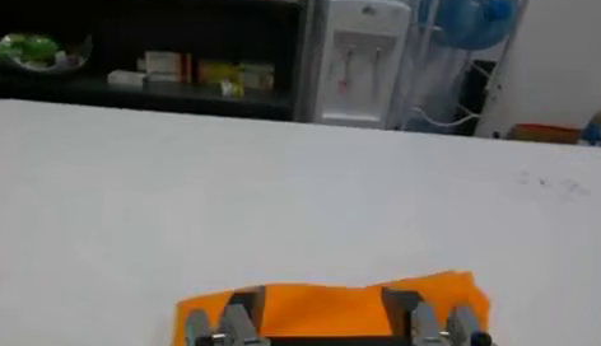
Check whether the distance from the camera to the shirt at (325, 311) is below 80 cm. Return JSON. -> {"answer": true}
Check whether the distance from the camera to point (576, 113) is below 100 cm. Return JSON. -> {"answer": false}
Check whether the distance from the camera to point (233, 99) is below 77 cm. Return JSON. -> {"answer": false}
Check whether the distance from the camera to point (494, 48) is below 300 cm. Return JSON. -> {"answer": true}
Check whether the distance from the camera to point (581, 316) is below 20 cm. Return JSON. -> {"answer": false}
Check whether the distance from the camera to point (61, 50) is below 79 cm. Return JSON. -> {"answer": false}
